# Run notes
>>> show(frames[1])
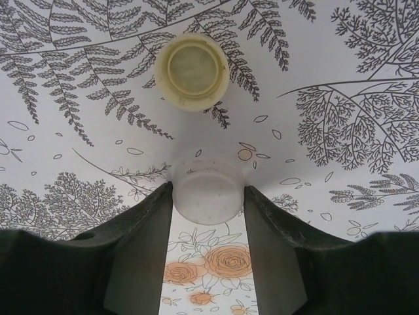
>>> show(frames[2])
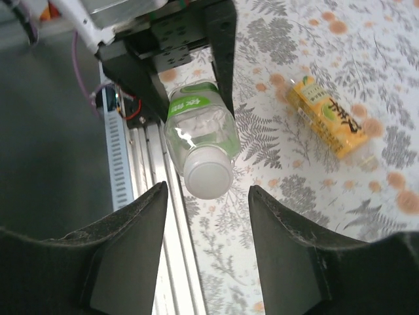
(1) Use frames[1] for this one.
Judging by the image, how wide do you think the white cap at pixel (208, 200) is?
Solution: 1.5 inches
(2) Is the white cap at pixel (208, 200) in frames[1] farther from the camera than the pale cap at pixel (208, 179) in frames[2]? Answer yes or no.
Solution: no
